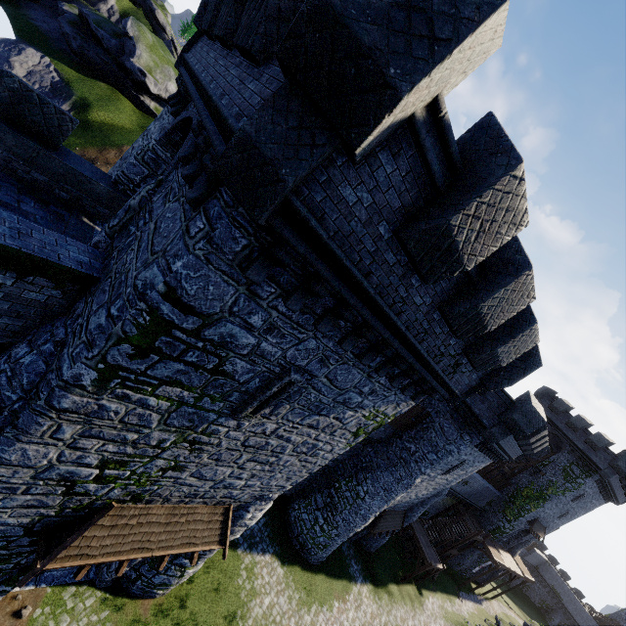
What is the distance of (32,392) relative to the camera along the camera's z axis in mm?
5422

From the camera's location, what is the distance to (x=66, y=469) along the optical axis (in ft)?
21.9

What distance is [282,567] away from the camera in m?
18.6

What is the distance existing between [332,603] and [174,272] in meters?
24.7

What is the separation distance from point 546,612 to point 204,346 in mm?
87901

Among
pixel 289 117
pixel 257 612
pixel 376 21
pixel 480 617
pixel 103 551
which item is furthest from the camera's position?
pixel 480 617

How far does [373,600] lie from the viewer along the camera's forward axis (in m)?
23.0

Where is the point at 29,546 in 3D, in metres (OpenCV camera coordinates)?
(-7.48, 6.17, 8.27)

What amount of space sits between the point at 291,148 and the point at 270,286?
7.57 ft

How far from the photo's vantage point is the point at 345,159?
3.79 meters

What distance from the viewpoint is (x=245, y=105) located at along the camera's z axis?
432 cm

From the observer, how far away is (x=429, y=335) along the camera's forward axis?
7.33m

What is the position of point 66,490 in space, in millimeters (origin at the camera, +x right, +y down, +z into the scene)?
(-5659, 4068, 7172)

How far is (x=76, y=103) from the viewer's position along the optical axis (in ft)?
111

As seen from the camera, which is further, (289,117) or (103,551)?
(103,551)

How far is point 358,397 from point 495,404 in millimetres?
13297

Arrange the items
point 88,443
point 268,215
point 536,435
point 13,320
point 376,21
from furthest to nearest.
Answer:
point 536,435 → point 88,443 → point 13,320 → point 268,215 → point 376,21

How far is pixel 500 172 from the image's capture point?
4195 millimetres

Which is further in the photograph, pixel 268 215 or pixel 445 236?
pixel 445 236

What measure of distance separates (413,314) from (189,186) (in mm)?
4958

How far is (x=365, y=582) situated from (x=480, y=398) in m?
17.0

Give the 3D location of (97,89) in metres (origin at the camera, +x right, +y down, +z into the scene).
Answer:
(-25.00, -25.91, 36.28)

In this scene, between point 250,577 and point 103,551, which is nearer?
point 103,551
